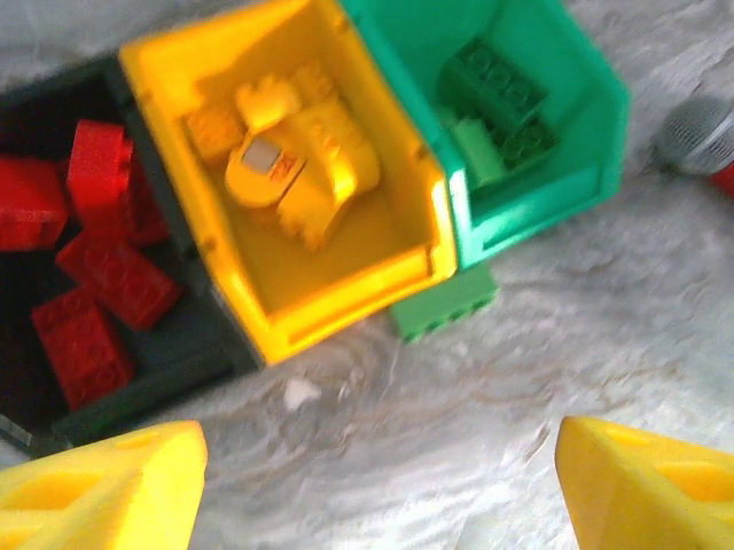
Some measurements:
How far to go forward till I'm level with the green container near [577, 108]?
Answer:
Roughly 22.5 cm
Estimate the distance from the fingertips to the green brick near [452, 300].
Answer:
Roughly 17.5 cm
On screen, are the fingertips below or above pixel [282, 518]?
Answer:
Above
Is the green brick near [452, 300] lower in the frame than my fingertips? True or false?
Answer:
False
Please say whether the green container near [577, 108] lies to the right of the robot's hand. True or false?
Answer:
True
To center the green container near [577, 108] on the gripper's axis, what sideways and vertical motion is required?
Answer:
Right 12.2 cm / up 4.6 cm
